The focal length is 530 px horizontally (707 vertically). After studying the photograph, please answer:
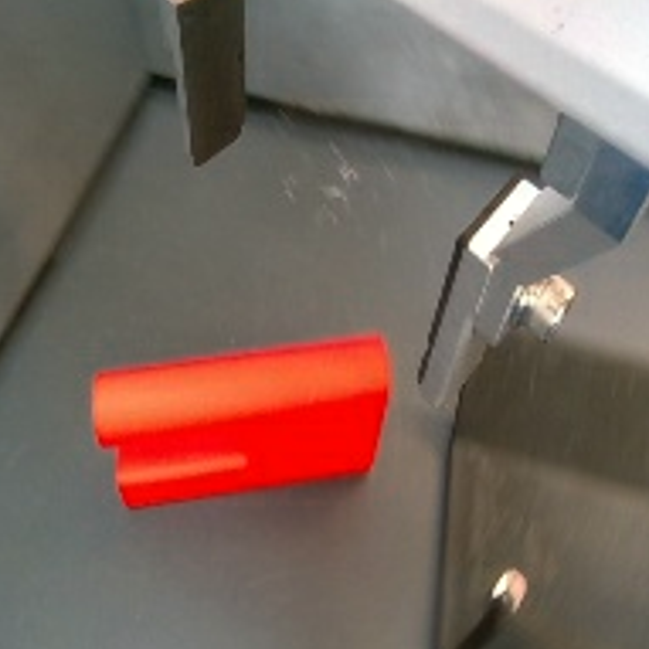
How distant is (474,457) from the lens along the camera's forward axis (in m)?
0.223

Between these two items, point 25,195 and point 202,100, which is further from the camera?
point 25,195

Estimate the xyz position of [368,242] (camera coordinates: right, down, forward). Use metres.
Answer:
(0.023, -0.032, 0.287)

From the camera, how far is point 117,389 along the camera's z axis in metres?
0.173

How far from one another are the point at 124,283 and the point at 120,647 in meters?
0.133

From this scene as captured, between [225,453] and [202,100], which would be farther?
[225,453]

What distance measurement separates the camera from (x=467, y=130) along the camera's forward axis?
0.314 metres

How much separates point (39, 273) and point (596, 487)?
0.264m

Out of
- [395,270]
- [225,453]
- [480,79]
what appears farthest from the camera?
[480,79]

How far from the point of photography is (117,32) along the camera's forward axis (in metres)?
0.317

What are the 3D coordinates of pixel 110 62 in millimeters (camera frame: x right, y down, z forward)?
(-127, -117, 309)

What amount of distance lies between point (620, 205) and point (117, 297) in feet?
0.738

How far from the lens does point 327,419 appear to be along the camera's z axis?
191mm

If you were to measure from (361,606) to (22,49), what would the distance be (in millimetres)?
261

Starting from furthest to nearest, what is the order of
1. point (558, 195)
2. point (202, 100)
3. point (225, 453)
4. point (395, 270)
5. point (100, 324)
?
point (395, 270)
point (100, 324)
point (225, 453)
point (202, 100)
point (558, 195)

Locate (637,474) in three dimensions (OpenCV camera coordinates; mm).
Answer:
(124, 45, 218)

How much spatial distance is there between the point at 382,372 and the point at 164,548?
0.099 metres

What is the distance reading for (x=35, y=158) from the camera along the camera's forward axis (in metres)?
0.262

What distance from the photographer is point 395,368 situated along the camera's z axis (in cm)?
25.0

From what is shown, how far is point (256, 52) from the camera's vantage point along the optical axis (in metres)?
0.325

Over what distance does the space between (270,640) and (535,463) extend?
11.9 cm

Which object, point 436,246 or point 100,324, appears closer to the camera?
point 100,324

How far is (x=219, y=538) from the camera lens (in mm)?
205
